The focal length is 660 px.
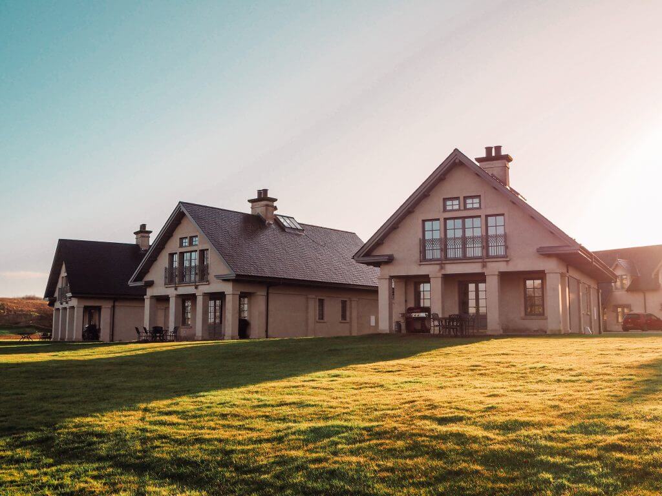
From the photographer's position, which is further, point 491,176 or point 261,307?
point 261,307

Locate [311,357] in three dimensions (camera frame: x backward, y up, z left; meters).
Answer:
(-20.47, -3.37, 0.59)

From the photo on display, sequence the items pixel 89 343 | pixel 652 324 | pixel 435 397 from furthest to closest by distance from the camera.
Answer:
pixel 652 324 → pixel 89 343 → pixel 435 397

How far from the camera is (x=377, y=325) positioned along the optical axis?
42781 millimetres

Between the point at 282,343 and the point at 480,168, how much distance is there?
11000 mm

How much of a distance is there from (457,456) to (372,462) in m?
1.05

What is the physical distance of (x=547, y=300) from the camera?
91.8ft

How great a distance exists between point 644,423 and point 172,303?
31.7 m

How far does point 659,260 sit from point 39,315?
203 ft

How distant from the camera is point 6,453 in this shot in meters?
10.0

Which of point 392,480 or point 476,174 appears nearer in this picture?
point 392,480

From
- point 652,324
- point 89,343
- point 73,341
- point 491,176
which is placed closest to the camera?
point 491,176

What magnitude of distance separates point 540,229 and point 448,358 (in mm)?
11663

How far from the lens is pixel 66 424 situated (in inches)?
440

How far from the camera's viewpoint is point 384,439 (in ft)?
29.8

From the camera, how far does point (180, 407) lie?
12.0 m

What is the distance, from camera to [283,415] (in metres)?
10.9

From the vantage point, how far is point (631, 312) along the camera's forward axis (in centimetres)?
5459

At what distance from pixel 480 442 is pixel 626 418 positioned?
2242mm

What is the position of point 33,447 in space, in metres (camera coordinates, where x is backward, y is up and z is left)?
(-10.25, -3.08, 4.59)

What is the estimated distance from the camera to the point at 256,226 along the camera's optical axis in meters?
39.3

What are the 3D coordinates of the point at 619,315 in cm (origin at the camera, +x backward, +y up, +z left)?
(-5666, -576, -2460)

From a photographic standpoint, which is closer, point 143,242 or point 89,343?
point 89,343
